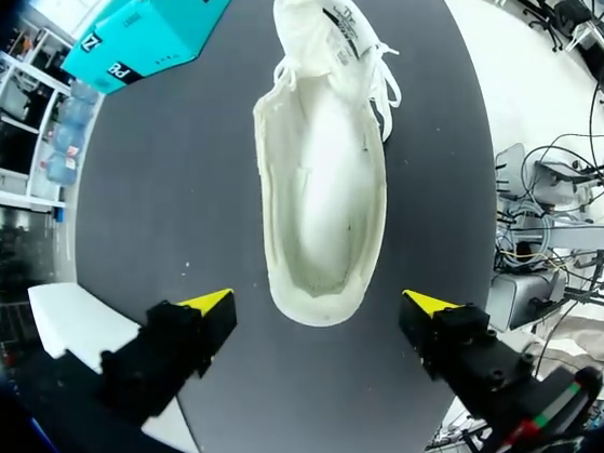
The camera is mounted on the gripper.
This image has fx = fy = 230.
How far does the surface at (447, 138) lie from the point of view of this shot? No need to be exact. 20 centimeters
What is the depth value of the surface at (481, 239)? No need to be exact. 19 centimeters
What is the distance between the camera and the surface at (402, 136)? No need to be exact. 21 centimeters
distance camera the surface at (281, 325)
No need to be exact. 22 centimeters
